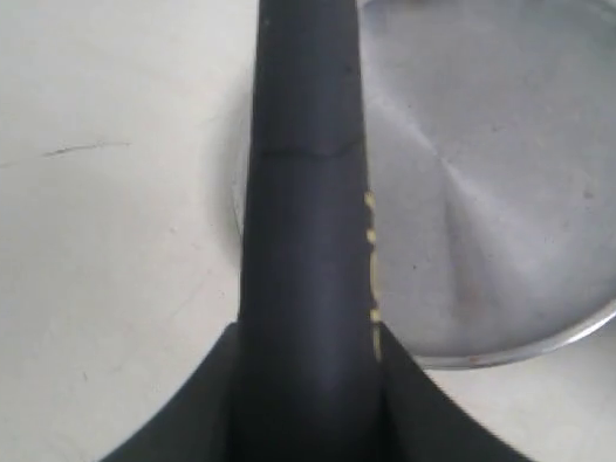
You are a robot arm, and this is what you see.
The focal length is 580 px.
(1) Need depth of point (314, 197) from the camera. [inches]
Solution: 3.4 inches
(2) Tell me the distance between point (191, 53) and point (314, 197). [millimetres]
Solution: 307 millimetres
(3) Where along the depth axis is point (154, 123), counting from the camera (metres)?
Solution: 0.349 metres
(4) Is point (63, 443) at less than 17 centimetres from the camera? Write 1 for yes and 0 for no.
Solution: 0
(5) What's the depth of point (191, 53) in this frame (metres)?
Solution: 0.363 metres
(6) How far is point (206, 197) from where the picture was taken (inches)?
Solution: 12.3 inches
